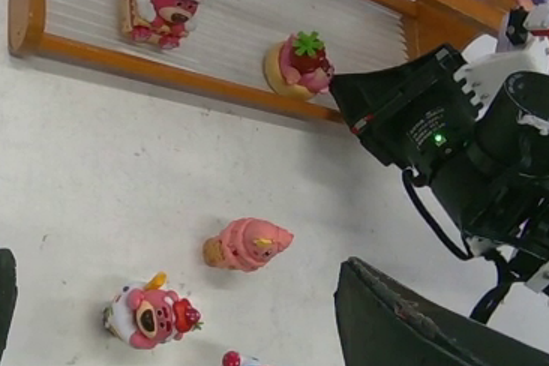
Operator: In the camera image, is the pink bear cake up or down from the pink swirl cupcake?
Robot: down
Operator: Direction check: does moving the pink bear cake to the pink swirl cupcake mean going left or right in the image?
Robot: right
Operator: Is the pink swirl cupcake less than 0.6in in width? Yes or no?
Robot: No.
